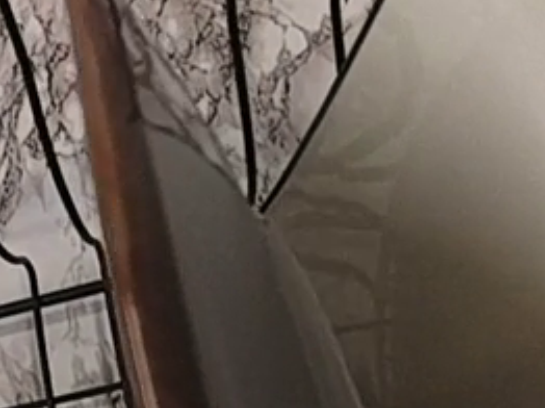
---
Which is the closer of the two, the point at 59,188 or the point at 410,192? The point at 410,192
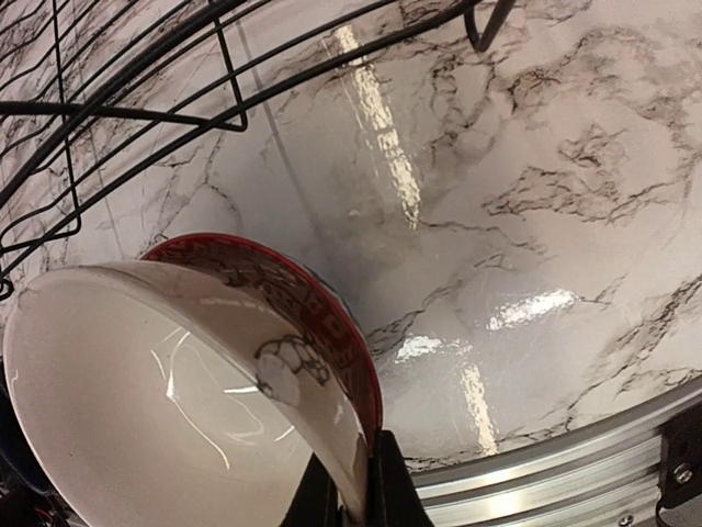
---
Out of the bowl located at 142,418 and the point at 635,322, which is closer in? The bowl located at 142,418
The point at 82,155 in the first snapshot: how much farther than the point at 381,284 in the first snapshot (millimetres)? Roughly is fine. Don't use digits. One hundred twenty-three millimetres
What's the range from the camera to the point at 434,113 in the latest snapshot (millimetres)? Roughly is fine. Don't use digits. One hundred forty-five millimetres
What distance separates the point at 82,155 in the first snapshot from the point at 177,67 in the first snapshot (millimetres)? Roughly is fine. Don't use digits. Fifty-nine millimetres
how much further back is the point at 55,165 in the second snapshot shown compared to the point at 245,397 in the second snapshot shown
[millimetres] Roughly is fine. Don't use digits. Eighty-six millimetres
